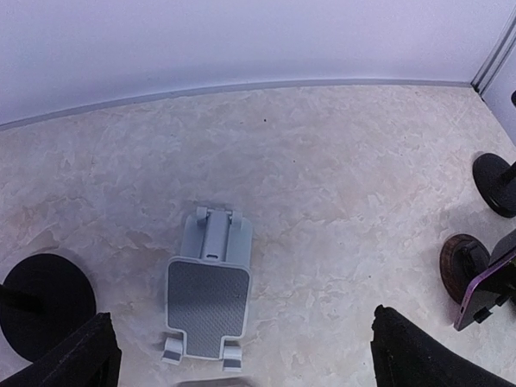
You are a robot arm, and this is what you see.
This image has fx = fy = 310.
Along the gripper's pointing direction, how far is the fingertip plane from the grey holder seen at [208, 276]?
3.9 inches
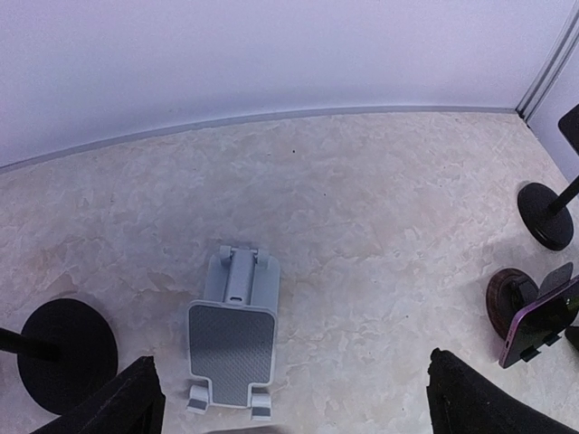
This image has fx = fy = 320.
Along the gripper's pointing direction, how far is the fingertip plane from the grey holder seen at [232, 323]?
3.7 inches
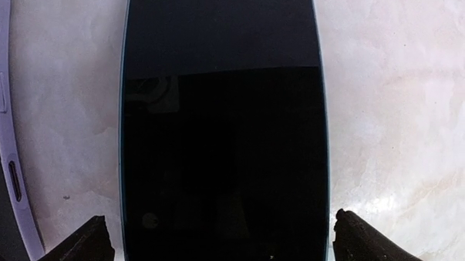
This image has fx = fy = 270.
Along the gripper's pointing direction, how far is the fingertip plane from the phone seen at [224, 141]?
0.5 inches
